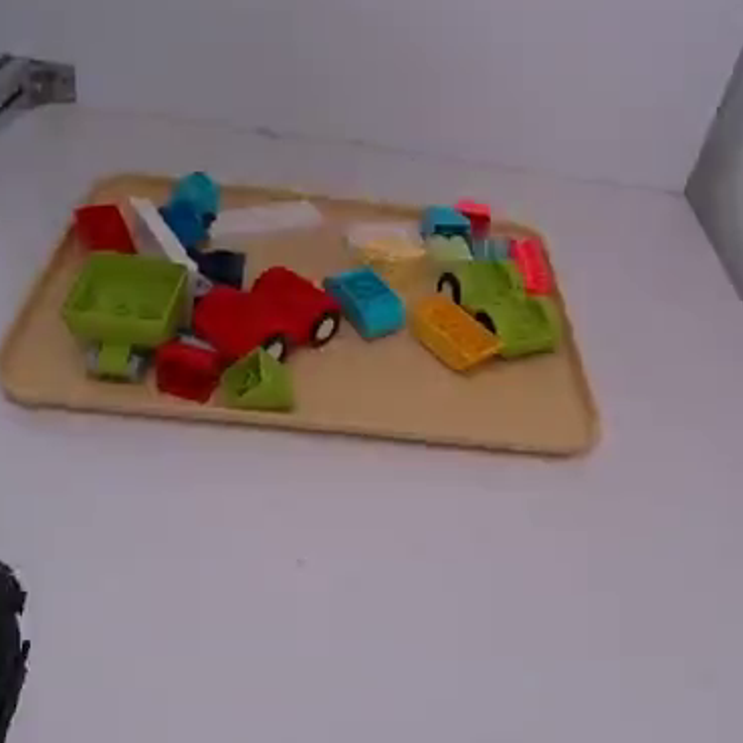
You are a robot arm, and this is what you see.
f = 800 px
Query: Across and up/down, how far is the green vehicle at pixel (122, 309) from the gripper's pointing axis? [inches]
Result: left by 6.9, then down by 5.7
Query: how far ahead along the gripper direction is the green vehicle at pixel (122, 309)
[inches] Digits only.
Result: 14.9
